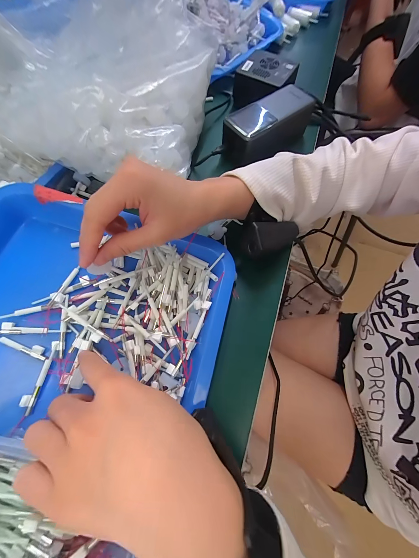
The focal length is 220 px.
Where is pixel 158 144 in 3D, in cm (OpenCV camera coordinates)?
(-5.9, -15.6, 26.0)

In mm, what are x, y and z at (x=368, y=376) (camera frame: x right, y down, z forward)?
(222, 136, 315)

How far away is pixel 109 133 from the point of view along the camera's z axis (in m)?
0.247

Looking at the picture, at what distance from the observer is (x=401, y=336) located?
27.9 centimetres

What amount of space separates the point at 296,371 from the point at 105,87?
19.09 inches

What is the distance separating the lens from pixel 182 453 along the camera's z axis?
0.118 metres

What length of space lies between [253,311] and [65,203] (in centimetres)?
23.4

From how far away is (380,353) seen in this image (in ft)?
0.990

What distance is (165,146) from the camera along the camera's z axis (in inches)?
10.38

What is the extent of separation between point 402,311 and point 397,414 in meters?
0.125

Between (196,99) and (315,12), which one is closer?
(196,99)

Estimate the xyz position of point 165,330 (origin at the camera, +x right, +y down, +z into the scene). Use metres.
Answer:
(-0.043, 0.051, 0.222)

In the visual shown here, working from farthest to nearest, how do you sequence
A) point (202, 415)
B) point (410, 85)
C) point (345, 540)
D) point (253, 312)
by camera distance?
point (410, 85) > point (345, 540) > point (253, 312) > point (202, 415)

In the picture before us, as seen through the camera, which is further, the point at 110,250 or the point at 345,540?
the point at 345,540

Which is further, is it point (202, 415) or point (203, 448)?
point (202, 415)

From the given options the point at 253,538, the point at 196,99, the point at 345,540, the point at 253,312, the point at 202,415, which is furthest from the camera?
the point at 345,540

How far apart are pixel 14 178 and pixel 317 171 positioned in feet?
1.190

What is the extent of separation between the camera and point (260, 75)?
0.331 meters

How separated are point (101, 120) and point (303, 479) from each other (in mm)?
614

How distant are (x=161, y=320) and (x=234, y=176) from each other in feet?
0.524

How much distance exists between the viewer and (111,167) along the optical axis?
0.268m

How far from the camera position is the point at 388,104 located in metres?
0.489

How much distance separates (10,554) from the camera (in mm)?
132
